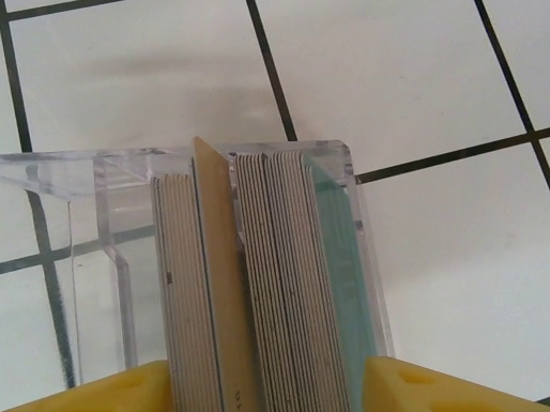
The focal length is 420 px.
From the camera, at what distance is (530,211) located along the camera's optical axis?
6.84 inches

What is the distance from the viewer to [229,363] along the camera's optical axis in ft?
0.269

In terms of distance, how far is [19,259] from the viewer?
148 millimetres

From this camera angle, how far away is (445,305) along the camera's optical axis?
16.1 centimetres

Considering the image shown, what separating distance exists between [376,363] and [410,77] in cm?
13.5

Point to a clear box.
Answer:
(17, 177)

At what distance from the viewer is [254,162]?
0.100 m

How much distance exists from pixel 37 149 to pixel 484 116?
18.0 cm

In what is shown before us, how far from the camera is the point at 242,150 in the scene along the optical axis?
16.4cm

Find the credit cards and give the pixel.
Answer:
[284,285]

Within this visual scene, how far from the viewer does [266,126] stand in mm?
170

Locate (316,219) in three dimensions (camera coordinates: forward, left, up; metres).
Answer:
(0.094, -0.009, -0.003)

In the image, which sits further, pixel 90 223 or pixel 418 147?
pixel 418 147

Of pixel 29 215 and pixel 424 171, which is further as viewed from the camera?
pixel 424 171

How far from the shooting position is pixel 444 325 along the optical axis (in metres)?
0.159

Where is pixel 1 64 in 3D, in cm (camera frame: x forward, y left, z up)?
(16.4, 10.7, 5.5)

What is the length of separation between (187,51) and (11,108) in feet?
0.236

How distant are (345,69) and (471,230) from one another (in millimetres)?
83
